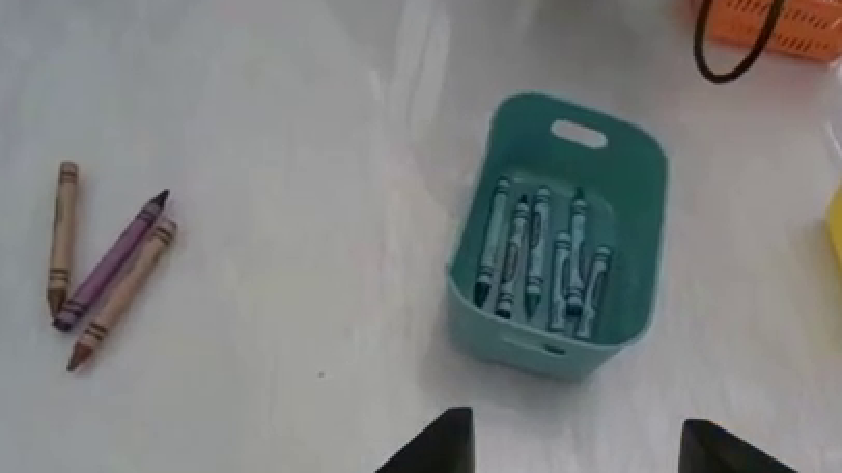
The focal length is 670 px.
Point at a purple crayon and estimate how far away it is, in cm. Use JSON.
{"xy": [110, 264], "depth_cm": 33.5}
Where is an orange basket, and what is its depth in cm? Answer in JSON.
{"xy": [838, 7], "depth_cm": 51.7}
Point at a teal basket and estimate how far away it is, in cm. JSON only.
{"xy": [567, 150], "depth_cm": 41.2}
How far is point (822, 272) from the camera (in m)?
0.459
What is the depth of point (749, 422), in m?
0.390
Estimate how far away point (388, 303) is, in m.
0.369
